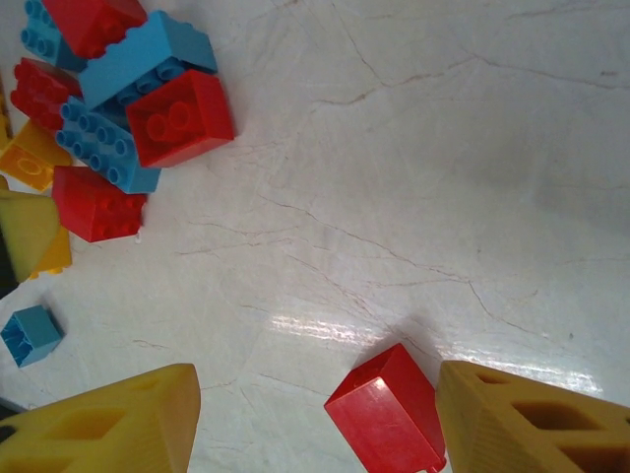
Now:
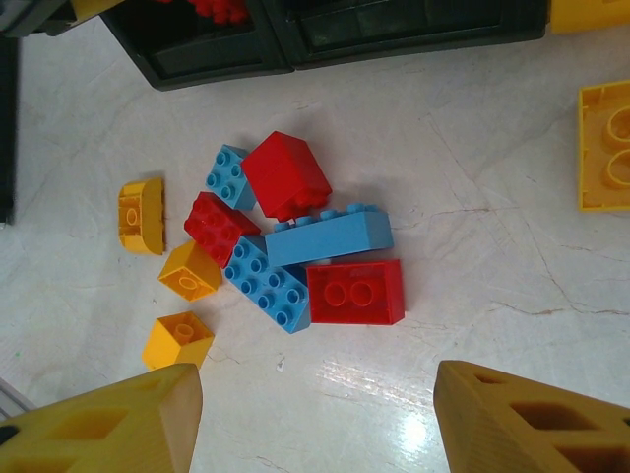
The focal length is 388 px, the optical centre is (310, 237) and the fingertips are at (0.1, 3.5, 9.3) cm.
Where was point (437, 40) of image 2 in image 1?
out of view
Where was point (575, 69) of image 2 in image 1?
out of view
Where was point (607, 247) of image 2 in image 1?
[406, 7]
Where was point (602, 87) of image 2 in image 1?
out of view
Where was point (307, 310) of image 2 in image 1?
[137, 158]
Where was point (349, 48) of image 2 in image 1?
out of view
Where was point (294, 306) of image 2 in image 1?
[125, 159]
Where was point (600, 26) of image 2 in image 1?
out of view
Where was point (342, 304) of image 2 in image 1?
[164, 137]
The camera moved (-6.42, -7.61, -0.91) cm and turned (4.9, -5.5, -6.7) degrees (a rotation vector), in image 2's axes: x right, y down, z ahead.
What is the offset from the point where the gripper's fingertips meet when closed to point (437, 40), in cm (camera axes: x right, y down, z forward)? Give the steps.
Same point in image 1: out of view, so can't triangulate
Estimated depth ≈ 16.8 cm
Right of the camera = (x − centre x) × depth ÷ focal length = (437 − 310) × 16.8 ÷ 388 = 5.5 cm
Down from the camera = (y − centre y) × depth ÷ focal length = (40 − 237) × 16.8 ÷ 388 = -8.5 cm
From the fingertips = (right, down, depth) − fingertips = (5.5, -8.5, 16.8) − (0.1, 3.5, 9.3) = (5.4, -12.0, 7.5) cm
Between the fingers? no
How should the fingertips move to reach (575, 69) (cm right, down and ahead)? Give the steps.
Same point in image 1: out of view, so can't triangulate
Estimated depth ≈ 16.7 cm
Right of the camera ≈ 11.6 cm
Down from the camera ≈ -7.3 cm
From the fingertips = (right, down, depth) − fingertips = (11.6, -7.3, 16.7) − (0.1, 3.5, 9.3) = (11.5, -10.8, 7.4) cm
Between the fingers? no
